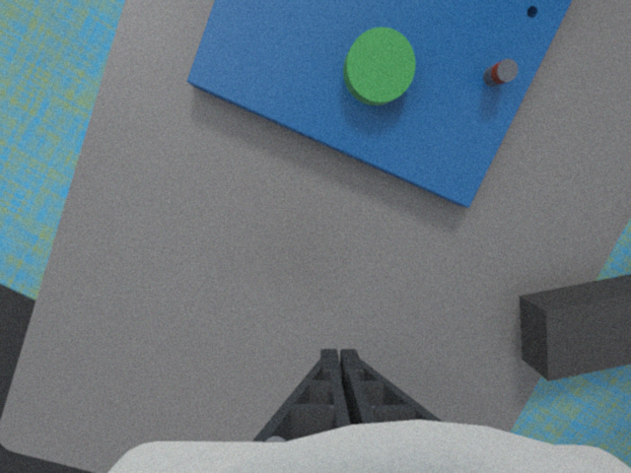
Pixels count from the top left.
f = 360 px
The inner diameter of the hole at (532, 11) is 0.2 in.
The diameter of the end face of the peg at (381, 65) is 1.1 in.
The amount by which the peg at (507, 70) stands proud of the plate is 0.4 in.
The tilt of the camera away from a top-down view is 13°.
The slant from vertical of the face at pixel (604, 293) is 0°.
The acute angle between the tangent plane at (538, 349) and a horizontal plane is 90°.
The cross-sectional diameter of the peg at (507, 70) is 0.3 in.
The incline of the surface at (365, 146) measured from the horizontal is 0°.
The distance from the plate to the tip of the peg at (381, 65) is 0.4 in.
